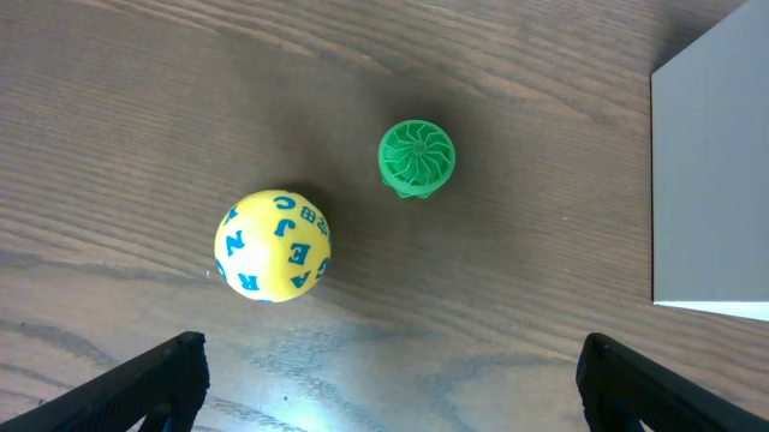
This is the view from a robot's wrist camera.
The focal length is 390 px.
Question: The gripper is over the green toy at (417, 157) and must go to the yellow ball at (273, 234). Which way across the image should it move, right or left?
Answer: left

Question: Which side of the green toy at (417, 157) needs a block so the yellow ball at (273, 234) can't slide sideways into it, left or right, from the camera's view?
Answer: left

